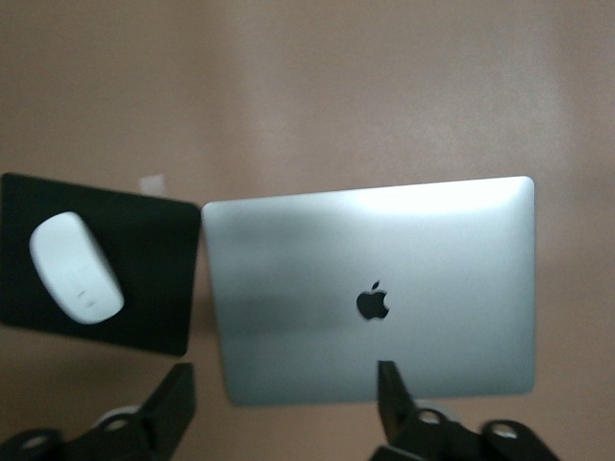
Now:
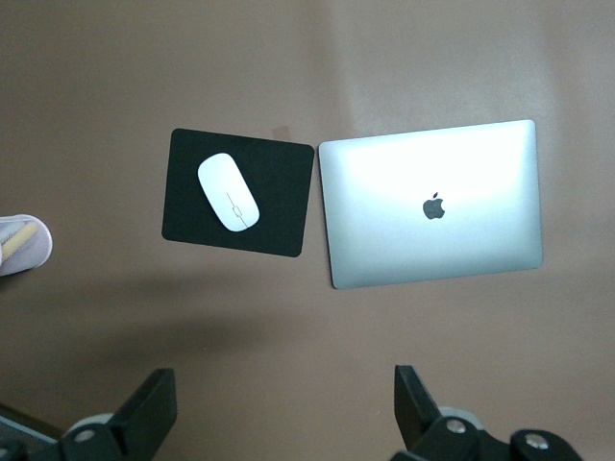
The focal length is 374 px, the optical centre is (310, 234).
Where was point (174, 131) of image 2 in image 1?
[4, 176]
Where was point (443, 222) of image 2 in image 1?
[386, 324]
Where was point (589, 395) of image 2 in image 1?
out of view
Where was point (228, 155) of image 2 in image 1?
[77, 214]
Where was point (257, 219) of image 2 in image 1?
[118, 309]
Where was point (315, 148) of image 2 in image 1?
[200, 209]
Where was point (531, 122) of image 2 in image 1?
[529, 180]
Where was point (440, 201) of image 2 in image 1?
[382, 295]
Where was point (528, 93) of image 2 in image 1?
[528, 136]
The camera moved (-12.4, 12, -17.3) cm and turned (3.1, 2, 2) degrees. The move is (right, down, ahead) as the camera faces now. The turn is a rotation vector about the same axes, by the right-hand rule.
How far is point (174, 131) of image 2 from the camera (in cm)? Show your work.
Same point in image 1: (4, 176)
Lens distortion: small
Corrected for the turn = (4, 176) rotated by (-3.1, -2, -2) degrees = (-18, 206)
Parallax in x = -18 − 174 = -192 px
Pixels from centre = -18 − 310 = -328 px
Depth = (focal length × move right − pixels from centre × move ahead) ÷ parallax = (374 × (-12.4) − (-328) × (-17.3)) ÷ (-192) = (-4637.6 − 5674.4) ÷ (-192) = -10312 ÷ (-192) = 53.7 cm
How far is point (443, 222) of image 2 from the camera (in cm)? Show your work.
Same point in image 1: (386, 324)
Lens distortion: small
Corrected for the turn = (386, 324) rotated by (-3.1, -2, -2) degrees = (377, 343)
Parallax in y = 343 − 222 = 121 px
Pixels from centre = 343 − 234 = 109 px
Depth = (focal length × move down − pixels from centre × move ahead) ÷ parallax = (374 × 12 − 109 × (-17.3)) ÷ 121 = (4488 − (-1885.7)) ÷ 121 = 6373.7 ÷ 121 = 52.7 cm
